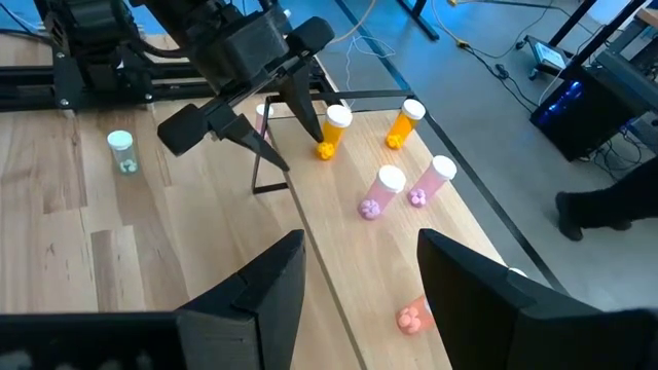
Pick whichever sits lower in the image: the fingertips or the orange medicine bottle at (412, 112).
the fingertips
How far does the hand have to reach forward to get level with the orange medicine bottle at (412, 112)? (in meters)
0.281 m
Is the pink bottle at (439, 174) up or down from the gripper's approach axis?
down
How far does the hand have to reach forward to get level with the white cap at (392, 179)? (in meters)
0.186 m
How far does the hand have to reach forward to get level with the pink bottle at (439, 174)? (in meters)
0.215 m
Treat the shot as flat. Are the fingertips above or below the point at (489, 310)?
above
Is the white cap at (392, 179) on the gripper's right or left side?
right
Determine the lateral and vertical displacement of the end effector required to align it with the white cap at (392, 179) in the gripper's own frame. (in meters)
right: 0.040 m, then down: 0.045 m
